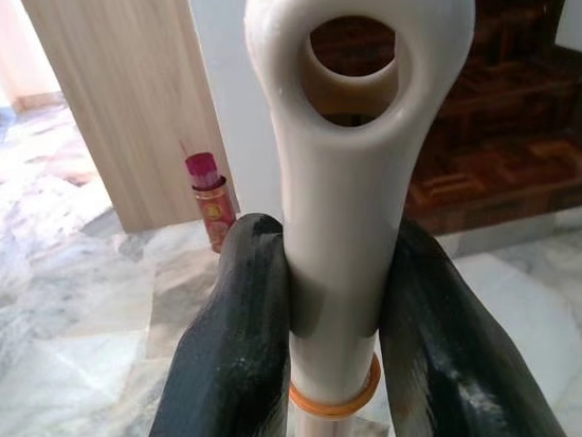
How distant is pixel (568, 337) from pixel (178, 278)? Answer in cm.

That's roughly 98.3 cm.

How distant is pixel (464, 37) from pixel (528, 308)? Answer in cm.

That's roughly 108.3 cm.

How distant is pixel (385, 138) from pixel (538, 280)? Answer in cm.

That's roughly 116.7 cm.

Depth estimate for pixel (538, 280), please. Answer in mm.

About 1051 mm from the camera.

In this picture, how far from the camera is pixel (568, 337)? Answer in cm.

91.8 cm, roughly.

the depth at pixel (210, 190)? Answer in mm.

About 1203 mm from the camera.

